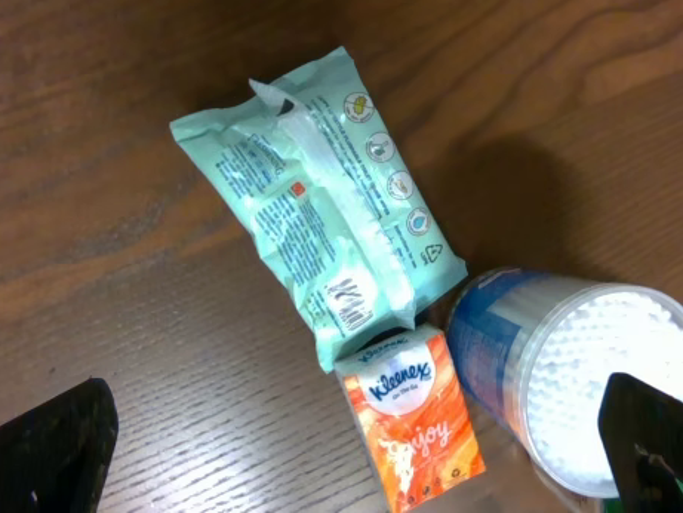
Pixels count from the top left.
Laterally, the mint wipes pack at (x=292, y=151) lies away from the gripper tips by 24 mm to the left.
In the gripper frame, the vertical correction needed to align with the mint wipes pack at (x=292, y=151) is 23 mm up.
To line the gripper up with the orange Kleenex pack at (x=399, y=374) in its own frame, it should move 22 mm to the right and 71 mm down.
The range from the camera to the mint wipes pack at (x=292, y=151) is 201 mm.
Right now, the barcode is 125 mm from the gripper tips.
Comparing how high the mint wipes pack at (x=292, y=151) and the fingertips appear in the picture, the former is higher.
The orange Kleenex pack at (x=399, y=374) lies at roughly 215 mm from the camera.
